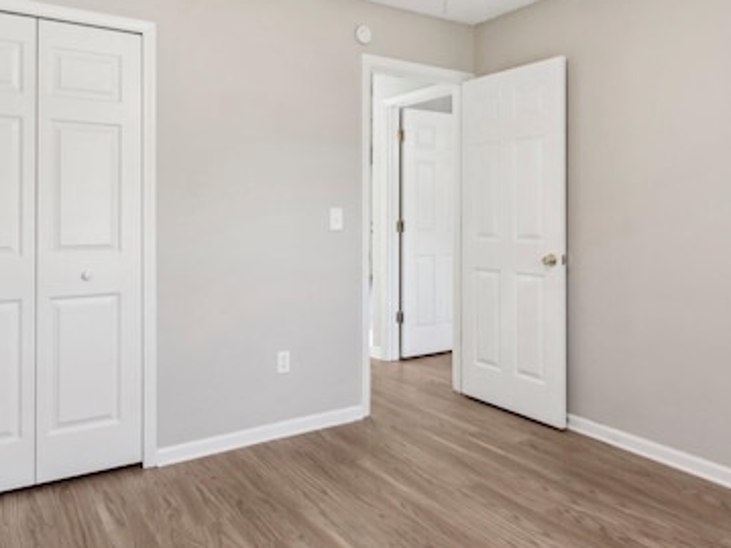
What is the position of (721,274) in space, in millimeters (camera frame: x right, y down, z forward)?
(1642, -10, 2735)

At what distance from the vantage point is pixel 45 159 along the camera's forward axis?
2.53m

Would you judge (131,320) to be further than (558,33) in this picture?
No

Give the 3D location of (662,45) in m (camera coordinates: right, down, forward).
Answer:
(1.49, -1.15, 2.87)

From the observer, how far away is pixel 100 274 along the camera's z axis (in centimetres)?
271

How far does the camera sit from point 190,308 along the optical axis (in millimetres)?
2948

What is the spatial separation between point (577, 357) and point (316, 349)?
1.49 m

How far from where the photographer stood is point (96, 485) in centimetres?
269

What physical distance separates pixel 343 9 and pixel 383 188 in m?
1.85

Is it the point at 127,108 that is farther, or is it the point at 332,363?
the point at 332,363

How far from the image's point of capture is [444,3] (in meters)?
3.44

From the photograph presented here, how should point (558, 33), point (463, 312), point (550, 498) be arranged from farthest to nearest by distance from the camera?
1. point (463, 312)
2. point (558, 33)
3. point (550, 498)

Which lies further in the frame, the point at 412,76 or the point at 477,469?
the point at 412,76

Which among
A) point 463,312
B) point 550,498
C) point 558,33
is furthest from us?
point 463,312

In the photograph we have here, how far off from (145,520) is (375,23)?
9.41 feet

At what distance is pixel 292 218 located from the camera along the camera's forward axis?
324 centimetres

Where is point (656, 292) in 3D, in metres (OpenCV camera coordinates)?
(1.47, 0.08, 3.01)

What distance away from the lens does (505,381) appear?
371 centimetres

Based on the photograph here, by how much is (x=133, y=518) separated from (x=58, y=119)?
1.74 metres

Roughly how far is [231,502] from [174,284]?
3.43 feet

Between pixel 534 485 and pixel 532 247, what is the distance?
1.35 m

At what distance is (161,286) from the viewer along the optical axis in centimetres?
286

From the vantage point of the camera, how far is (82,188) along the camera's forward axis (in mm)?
2630
